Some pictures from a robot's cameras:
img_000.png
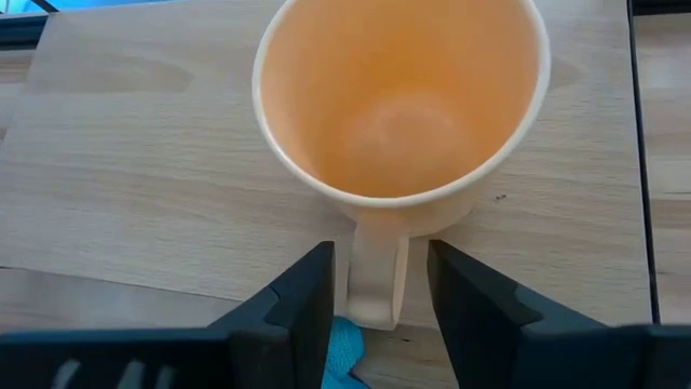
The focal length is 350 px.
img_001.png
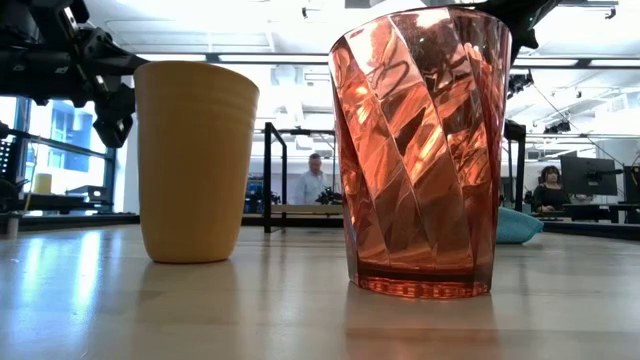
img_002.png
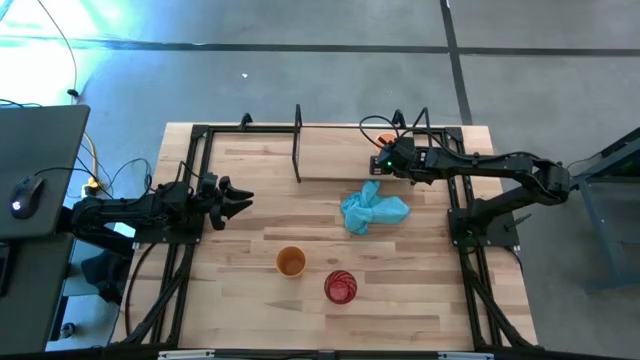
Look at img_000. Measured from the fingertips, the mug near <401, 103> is 3 inches away.
